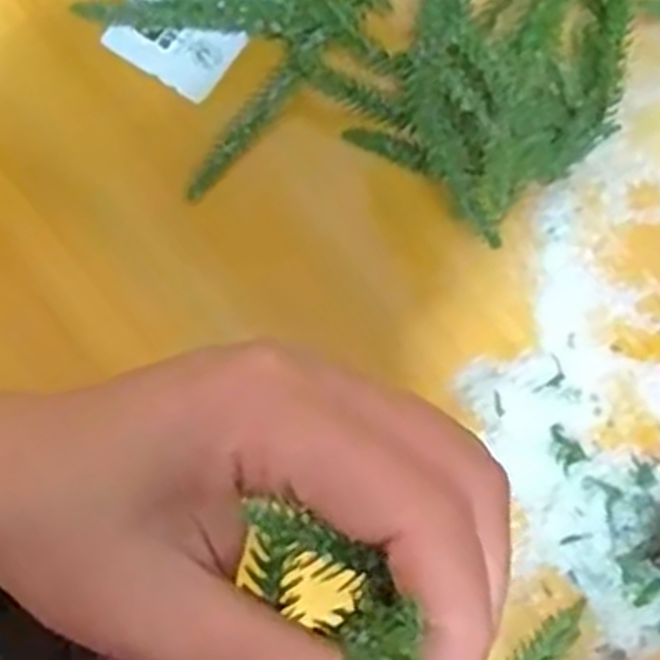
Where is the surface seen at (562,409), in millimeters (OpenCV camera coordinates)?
(84, 29, 391)

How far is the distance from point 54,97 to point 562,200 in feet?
0.656

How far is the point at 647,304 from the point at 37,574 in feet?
0.916

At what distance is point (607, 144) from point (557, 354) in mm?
87

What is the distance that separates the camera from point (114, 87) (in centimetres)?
40.9

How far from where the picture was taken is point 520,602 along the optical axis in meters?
0.377

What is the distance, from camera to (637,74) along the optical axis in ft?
1.419

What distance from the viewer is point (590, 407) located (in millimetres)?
394

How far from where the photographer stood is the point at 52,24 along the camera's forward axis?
1.347ft

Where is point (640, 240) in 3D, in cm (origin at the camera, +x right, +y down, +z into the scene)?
(11.7, -3.3, 41.5)

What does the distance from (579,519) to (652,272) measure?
0.330 ft

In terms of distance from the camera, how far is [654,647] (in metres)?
0.376

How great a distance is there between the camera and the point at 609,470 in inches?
15.18

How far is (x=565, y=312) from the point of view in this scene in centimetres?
40.2

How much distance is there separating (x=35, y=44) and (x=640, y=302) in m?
0.253

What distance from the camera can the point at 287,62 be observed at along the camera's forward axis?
404mm

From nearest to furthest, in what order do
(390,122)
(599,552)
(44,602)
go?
(44,602), (599,552), (390,122)

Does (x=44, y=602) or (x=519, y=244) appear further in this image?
(x=519, y=244)

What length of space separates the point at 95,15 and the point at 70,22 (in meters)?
0.010

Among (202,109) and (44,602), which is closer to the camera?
(44,602)

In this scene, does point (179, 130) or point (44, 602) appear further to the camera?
point (179, 130)

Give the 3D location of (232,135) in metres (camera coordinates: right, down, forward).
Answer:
(-0.038, -0.074, 0.403)

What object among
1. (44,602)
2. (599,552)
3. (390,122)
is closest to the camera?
(44,602)
